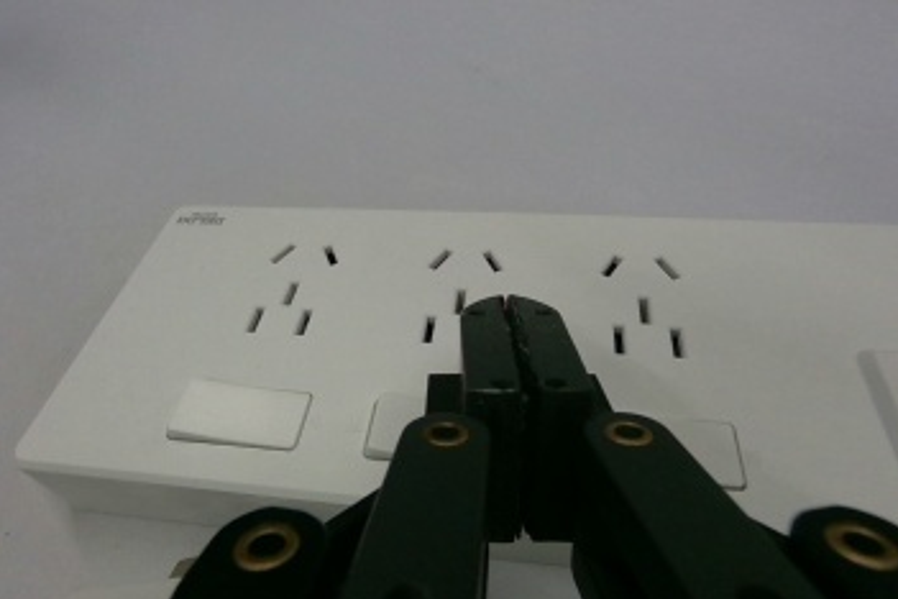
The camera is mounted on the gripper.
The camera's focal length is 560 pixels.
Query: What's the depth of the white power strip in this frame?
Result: 12.2 cm
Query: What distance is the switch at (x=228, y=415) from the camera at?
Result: 11.9 cm
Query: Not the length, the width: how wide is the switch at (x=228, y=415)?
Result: 1.3 cm
